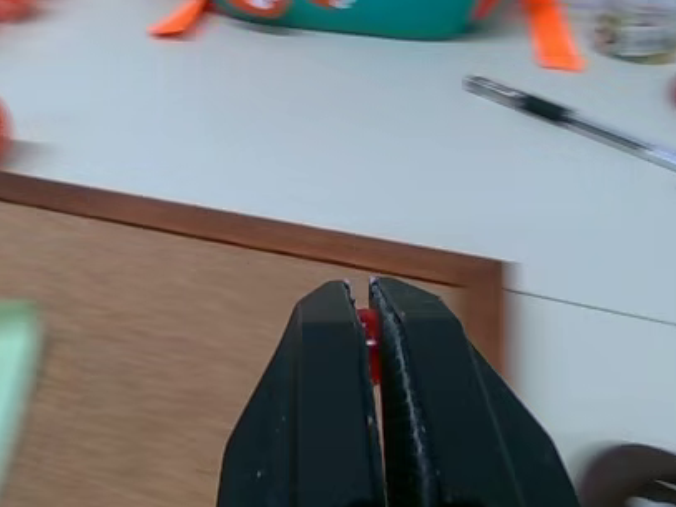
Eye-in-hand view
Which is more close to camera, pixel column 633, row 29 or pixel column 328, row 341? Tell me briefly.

Looks like pixel column 328, row 341.

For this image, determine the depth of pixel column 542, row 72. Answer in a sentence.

The camera is 44.2 centimetres from pixel column 542, row 72.

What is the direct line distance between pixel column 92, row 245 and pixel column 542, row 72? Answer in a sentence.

They're about 32.8 centimetres apart.

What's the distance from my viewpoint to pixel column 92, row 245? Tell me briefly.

Around 24.0 centimetres.

